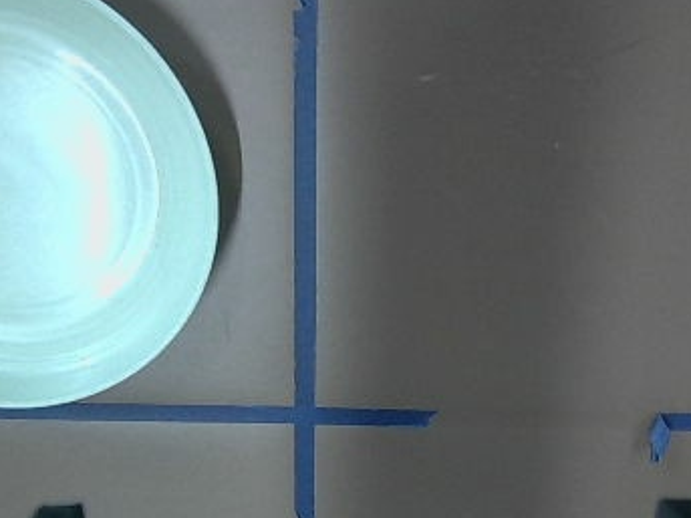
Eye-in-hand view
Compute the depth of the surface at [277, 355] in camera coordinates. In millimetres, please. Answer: ~441 millimetres
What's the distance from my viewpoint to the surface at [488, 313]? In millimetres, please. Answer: ~432 millimetres
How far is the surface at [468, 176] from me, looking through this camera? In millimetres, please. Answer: ~409 millimetres
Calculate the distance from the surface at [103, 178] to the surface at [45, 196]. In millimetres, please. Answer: ~28 millimetres
